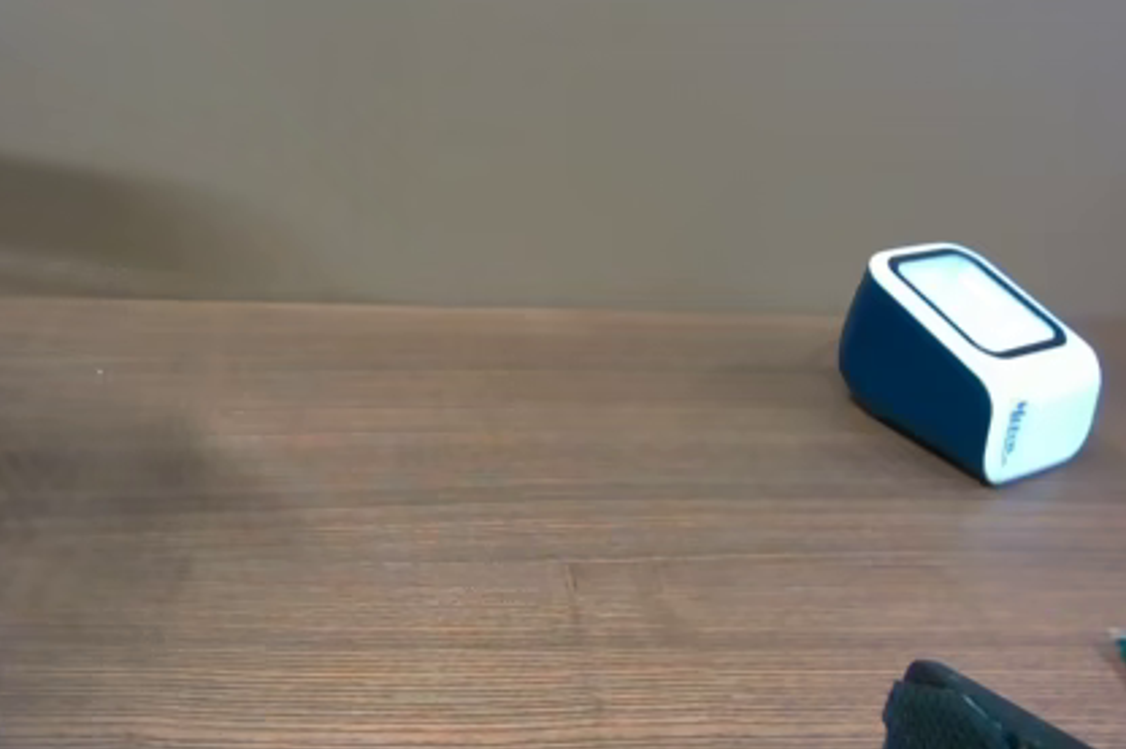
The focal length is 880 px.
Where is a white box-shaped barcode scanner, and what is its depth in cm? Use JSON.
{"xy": [970, 371], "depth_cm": 43.4}
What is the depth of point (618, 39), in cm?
53.8
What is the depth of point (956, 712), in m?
0.08
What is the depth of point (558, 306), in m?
0.63
